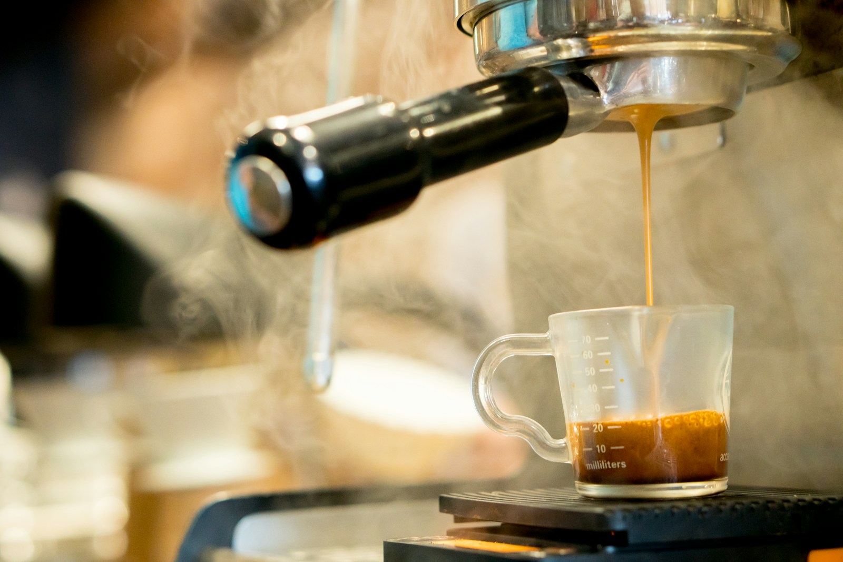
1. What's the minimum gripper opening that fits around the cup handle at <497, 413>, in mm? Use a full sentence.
Measured across, the cup handle at <497, 413> comes to 30 mm.
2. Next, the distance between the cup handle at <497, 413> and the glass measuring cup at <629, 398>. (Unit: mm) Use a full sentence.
The glass measuring cup at <629, 398> lies at a distance from the cup handle at <497, 413> of about 50 mm.
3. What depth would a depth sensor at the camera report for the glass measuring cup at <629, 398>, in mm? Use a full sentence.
The camera sees the glass measuring cup at <629, 398> at a depth of 447 mm.
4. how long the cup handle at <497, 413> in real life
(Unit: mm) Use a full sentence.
The estimated length of the cup handle at <497, 413> is 43 mm.
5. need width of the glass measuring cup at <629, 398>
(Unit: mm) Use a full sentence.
Side to side, the width of the glass measuring cup at <629, 398> is about 79 mm.
